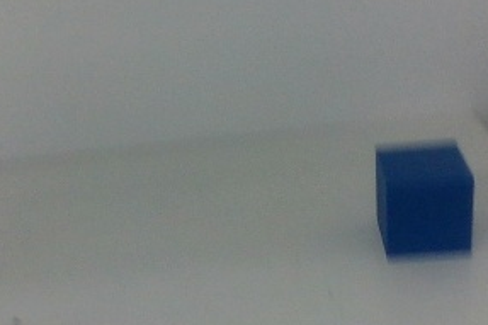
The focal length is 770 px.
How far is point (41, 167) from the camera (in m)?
0.65
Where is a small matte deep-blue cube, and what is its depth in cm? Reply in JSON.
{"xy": [424, 199], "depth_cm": 44.1}
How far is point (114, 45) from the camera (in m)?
0.61
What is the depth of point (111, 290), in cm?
47.0
